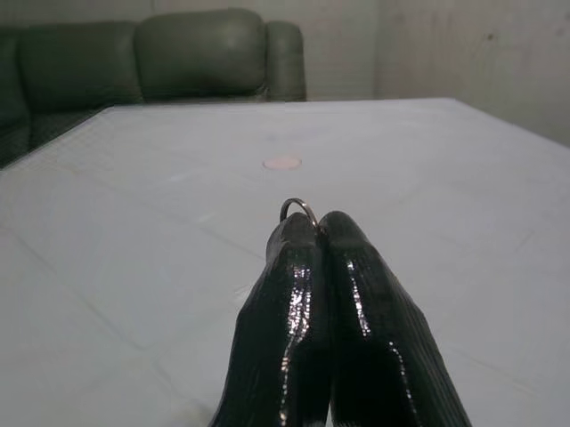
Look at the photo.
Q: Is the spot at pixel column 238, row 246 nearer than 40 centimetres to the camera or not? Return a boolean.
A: true
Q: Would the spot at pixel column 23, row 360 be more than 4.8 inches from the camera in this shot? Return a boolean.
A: true
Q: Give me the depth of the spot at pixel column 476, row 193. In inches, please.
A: The spot at pixel column 476, row 193 sits about 14.3 inches away.
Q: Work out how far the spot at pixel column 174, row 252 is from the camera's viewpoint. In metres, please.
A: Approximately 0.290 metres.
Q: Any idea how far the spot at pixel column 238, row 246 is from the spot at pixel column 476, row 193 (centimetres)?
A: About 24.6 centimetres.
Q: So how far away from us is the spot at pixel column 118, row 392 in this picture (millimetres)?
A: Its depth is about 181 millimetres.
